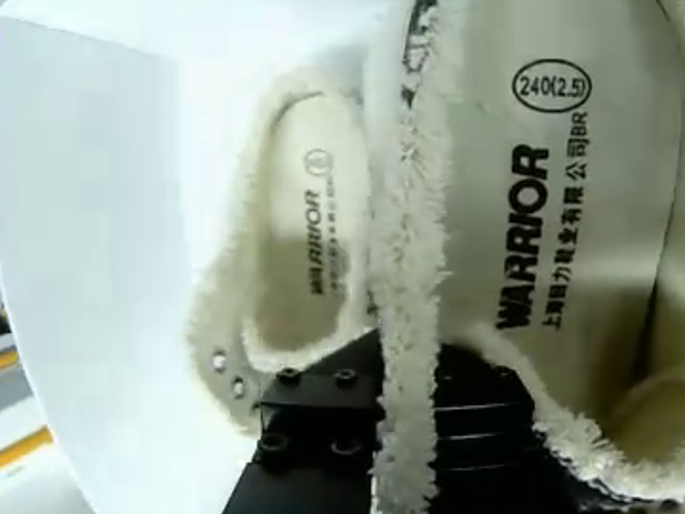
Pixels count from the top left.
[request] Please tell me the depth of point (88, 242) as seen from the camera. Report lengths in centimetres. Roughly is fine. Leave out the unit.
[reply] 18
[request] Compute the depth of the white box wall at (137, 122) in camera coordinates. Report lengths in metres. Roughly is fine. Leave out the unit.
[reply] 0.20
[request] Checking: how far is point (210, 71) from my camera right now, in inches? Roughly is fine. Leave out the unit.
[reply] 9
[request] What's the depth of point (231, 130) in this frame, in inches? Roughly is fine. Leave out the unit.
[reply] 9
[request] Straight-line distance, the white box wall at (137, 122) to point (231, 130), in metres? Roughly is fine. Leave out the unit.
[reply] 0.06
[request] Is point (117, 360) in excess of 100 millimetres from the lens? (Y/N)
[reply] Y
